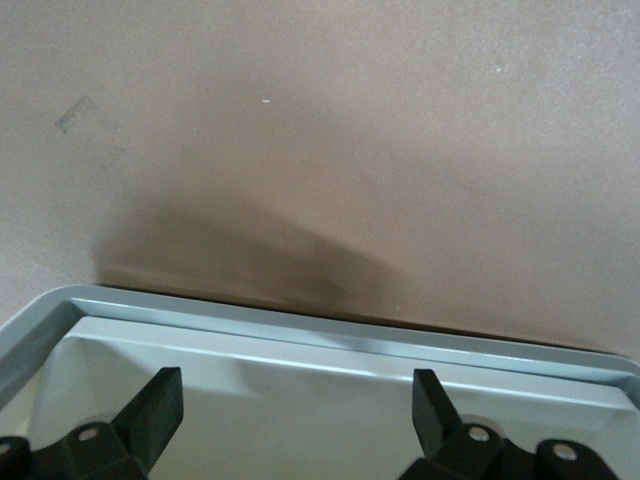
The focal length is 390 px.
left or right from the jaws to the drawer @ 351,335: right
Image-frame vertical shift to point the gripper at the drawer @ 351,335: up
